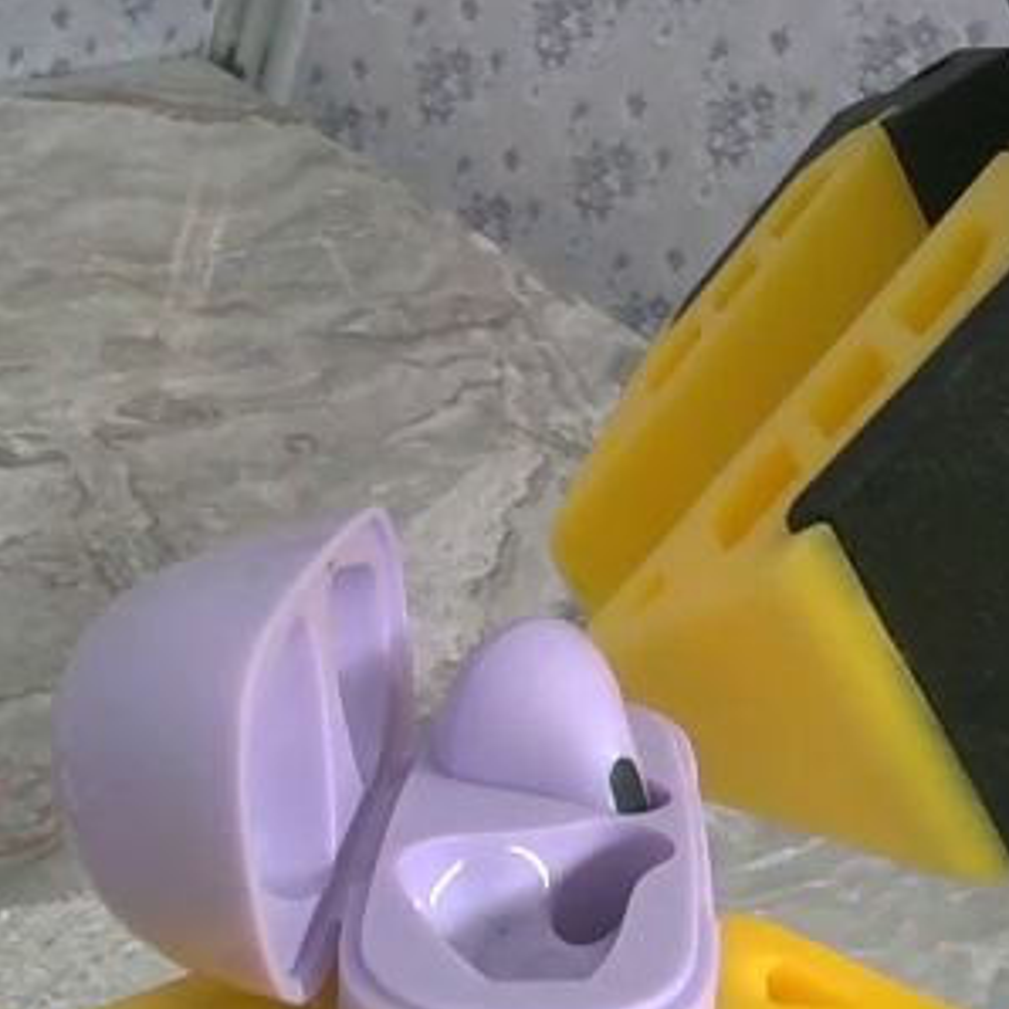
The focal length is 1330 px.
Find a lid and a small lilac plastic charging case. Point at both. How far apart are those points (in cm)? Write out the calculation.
Lid: at (238, 695), depth: about 6.2 cm
Small lilac plastic charging case: at (262, 814), depth: about 6.5 cm
Gap across the image: about 0.6 cm
Depth gap = 6.5 - 6.2 = 0.3 cm
Straight-line distance = sqrt(gap across the image^2 + depth gap^2) = sqrt(0.6^2 + 0.3^2) = 0.7 cm
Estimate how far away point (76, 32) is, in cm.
71.9
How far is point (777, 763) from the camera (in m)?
0.11
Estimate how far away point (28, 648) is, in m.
0.39
